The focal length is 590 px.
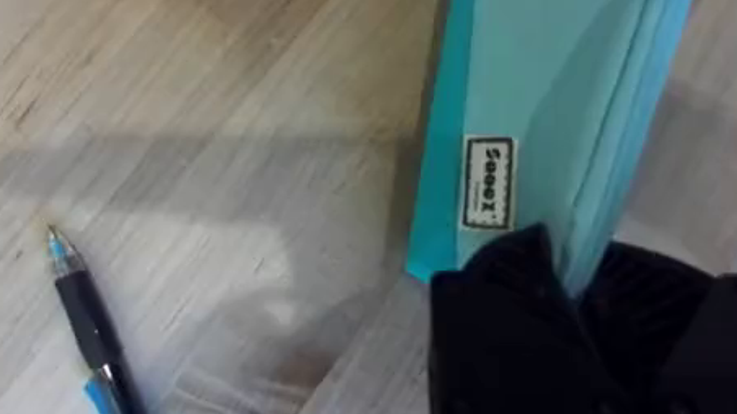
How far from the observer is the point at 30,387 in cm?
21.8

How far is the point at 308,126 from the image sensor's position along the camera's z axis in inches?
9.63

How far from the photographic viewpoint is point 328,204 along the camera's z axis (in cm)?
24.4

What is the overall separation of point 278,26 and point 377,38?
1.62 inches

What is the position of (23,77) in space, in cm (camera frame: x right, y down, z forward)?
(-12.3, -4.6, 22.4)

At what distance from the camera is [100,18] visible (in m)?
0.23

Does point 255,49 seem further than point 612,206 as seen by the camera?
Yes

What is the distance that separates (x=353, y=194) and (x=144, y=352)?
9.9 centimetres

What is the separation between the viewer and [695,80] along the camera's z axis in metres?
0.29

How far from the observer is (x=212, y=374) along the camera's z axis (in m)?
0.23

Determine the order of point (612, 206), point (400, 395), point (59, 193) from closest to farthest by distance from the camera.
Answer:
point (612, 206), point (59, 193), point (400, 395)

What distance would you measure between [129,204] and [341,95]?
0.09m

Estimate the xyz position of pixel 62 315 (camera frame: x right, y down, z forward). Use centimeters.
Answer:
(-10.9, 3.9, 22.1)

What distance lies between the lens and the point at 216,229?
234 mm

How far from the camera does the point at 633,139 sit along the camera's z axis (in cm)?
17.3

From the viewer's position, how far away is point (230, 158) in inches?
9.34

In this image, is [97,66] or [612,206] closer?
[612,206]

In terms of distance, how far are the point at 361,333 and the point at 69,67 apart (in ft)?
0.49

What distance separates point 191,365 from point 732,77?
0.947 ft

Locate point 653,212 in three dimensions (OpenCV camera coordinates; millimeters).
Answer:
(137, 3, 276)

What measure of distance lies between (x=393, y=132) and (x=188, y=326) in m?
0.11

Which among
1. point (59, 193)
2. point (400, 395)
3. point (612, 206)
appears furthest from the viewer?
point (400, 395)

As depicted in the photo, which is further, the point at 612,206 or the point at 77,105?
the point at 77,105
